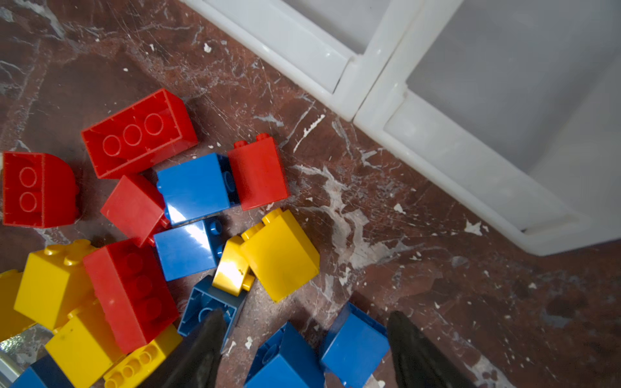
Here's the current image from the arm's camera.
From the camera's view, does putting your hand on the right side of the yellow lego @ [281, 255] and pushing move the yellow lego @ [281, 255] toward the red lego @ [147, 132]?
yes
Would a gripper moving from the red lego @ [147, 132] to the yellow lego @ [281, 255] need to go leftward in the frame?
no
